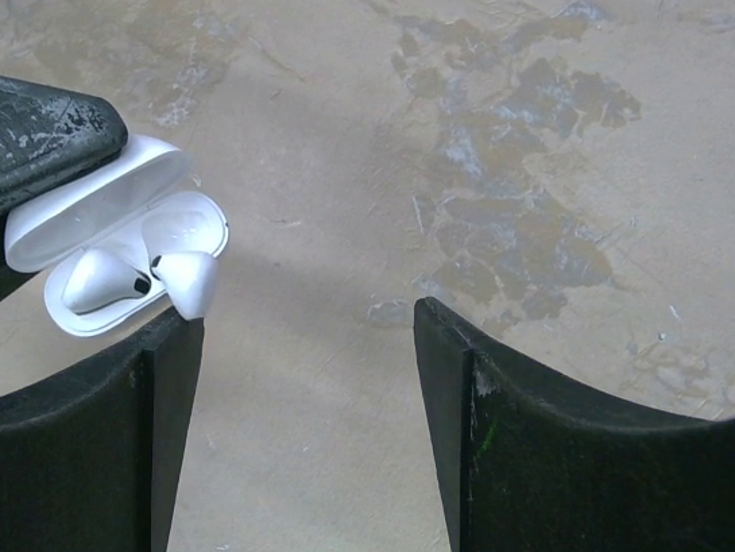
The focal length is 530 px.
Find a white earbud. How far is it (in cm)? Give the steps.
Pixel: (101, 280)
Endpoints: (93, 311), (122, 261)
Size in pixels = √((122 − 93)² + (311 − 261)²) = 58 px
Real size ≈ 1.4 cm
Distance = focal length × real size ÷ size in pixels = 530 × 1.4 ÷ 58 = 12.8 cm
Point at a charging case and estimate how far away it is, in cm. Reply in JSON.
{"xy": [128, 199], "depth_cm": 12.4}
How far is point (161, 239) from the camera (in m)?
0.129
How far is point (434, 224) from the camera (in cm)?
26.3
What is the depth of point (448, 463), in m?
0.114
